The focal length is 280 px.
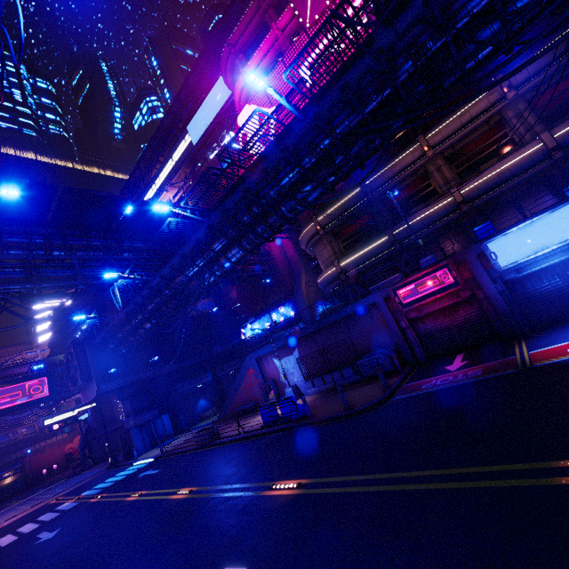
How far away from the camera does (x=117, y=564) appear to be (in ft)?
27.2

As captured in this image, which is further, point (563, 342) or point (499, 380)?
point (563, 342)

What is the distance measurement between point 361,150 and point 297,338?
13.6m

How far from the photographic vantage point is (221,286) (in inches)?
1881

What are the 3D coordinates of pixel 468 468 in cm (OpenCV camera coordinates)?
(378, 378, 586)

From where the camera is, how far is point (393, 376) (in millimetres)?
15641

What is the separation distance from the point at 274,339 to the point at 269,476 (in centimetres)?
1466

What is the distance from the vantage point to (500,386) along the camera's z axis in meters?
9.03

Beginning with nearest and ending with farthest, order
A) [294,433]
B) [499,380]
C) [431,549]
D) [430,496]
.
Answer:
[431,549] < [430,496] < [499,380] < [294,433]

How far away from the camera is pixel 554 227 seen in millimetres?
12562

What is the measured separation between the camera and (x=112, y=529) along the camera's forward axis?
1142 cm

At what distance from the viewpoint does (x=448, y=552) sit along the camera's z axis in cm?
420

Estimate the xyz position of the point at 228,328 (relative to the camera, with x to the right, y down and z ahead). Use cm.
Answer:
(-852, 675, 4362)

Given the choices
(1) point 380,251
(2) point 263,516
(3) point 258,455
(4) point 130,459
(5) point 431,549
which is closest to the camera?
(5) point 431,549

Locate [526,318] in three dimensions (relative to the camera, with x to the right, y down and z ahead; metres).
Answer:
(12.06, 1.70, 14.16)

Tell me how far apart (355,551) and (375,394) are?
363 inches

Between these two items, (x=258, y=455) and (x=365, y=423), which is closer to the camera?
(x=365, y=423)

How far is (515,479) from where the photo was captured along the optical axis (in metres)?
5.02

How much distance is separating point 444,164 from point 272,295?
1038 inches

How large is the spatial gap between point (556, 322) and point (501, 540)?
13502 millimetres

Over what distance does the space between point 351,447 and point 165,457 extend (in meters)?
19.6

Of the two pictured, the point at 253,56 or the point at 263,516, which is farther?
the point at 253,56

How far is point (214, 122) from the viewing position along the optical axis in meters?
43.5
